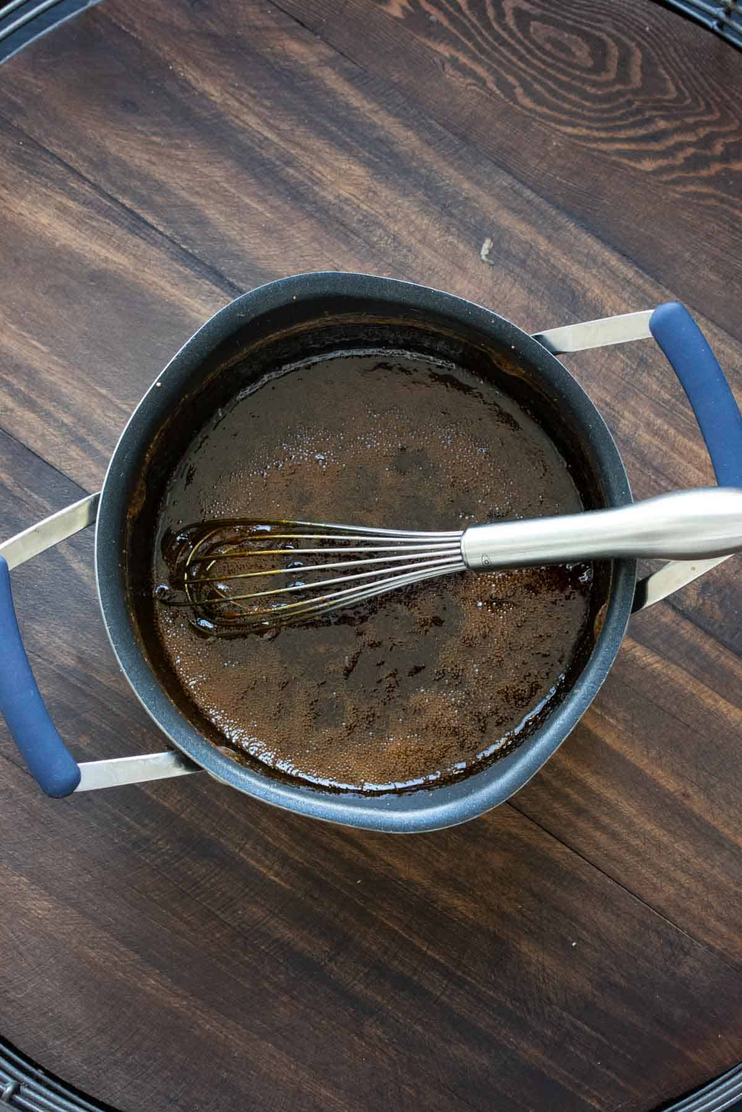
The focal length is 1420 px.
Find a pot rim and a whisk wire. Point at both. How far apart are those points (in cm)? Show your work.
Pot rim: at (310, 796), depth ≈ 54.3 cm
Whisk wire: at (314, 594), depth ≈ 58.6 cm
Difference in the image plane ≈ 7.6 cm
Depth difference = 58.6 - 54.3 = 4.3 cm
Distance = √(difference in the image plane² + depth difference²) = √(7.6² + 4.3²) = 8.7 cm
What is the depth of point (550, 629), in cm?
58.8
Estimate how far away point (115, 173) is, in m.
0.605
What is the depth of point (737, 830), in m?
0.615
